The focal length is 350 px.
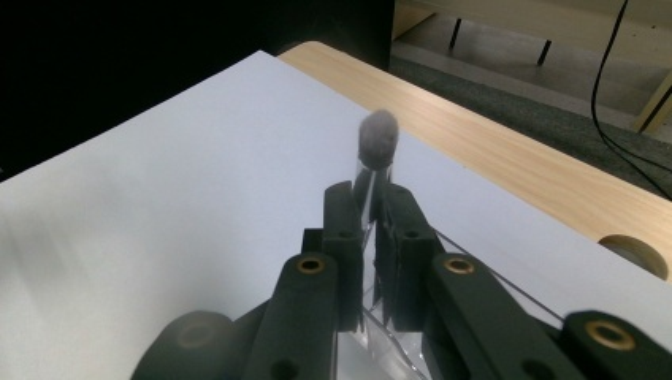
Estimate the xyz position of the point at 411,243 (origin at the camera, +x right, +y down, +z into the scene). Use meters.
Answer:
(0.017, 0.012, 0.077)

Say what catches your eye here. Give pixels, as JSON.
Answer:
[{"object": "thin dark brush", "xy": [378, 159]}]

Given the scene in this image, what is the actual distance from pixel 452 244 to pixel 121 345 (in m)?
0.284

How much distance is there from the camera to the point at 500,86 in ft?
4.819

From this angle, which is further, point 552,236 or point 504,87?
point 504,87

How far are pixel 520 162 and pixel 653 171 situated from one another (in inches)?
43.04

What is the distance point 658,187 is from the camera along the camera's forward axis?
3.459 feet

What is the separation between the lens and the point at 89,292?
31.2cm

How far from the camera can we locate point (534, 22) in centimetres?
119.5

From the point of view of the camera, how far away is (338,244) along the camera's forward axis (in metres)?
0.078

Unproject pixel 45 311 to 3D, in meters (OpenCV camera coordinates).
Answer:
(-0.259, 0.109, 0.305)

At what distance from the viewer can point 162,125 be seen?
0.464 m

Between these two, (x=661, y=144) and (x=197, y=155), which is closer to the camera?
(x=197, y=155)

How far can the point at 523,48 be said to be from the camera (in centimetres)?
162.1

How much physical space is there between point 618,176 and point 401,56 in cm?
106.0

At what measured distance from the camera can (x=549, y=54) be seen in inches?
61.48

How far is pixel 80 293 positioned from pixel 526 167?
45.5 centimetres

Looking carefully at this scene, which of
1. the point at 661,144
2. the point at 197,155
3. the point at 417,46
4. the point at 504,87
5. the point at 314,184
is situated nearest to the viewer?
the point at 314,184
